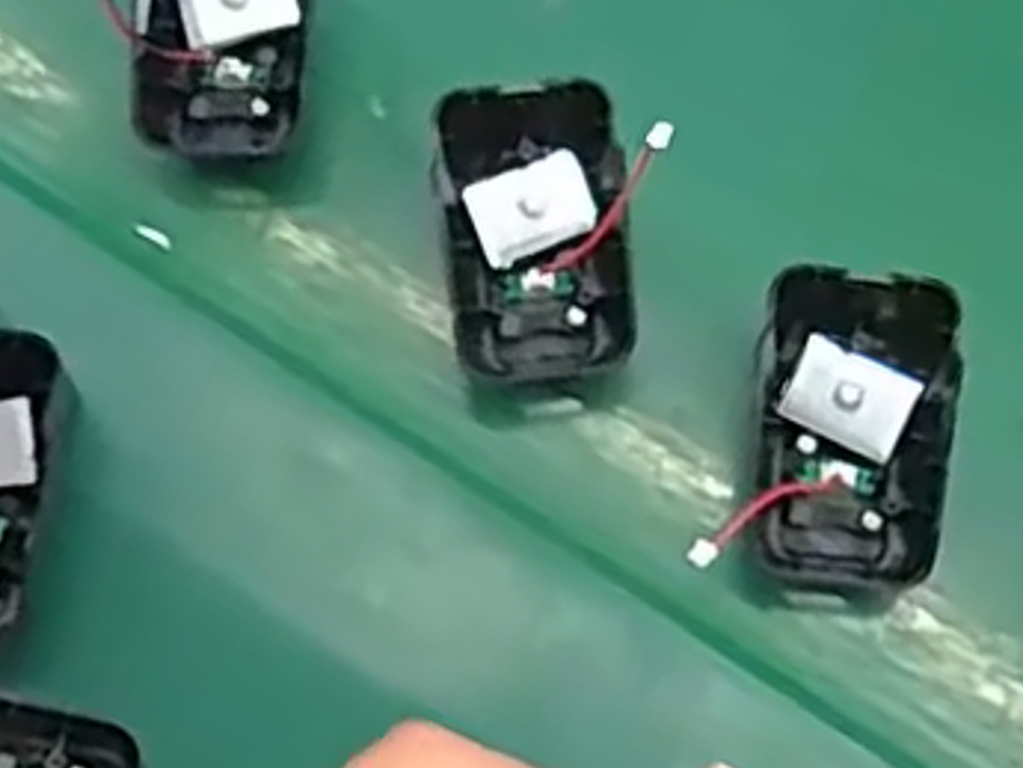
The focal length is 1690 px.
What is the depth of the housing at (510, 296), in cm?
40.5
